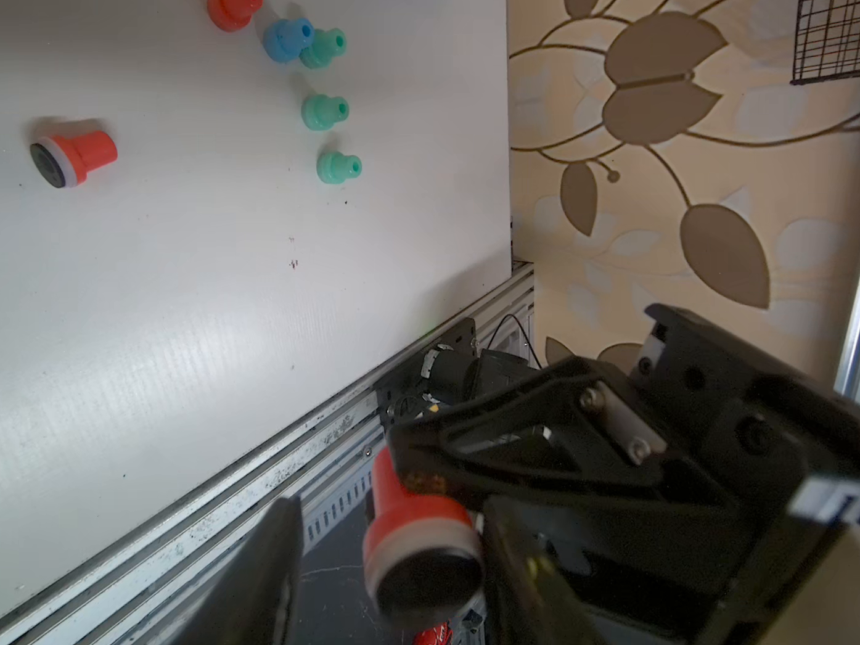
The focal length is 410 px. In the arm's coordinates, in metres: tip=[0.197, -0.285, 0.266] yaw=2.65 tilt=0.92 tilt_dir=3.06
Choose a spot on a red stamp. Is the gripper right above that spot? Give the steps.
Red stamp: at (234, 4)
Spot straight below the gripper: (393, 519)
Error right in the picture: about 0.093 m (as if seen from straight overhead; perspective puts the point's pixel left of the landing spot)
Error up in the picture: about 0.196 m
Picture right, in the arm's axes = (cos(yaw), sin(yaw)) = (cos(2.65), sin(2.65)) = (-0.882, 0.472)
Picture up, in the arm's axes = (-sin(yaw), cos(yaw)) = (-0.472, -0.882)
Move = error right * picture right + error up * picture up = 0.093 * (-0.882, 0.472) + 0.196 * (-0.472, -0.882) = (-0.175, -0.129) m
Target = tip + move = (0.197, -0.285) + (-0.175, -0.129) = (0.022, -0.414) m
Distance to move = sqrt((-0.175)^2 + (-0.129)^2) = 0.217 m
Lined up (within 0.02 m)? 0.217 >= 0.02, so no
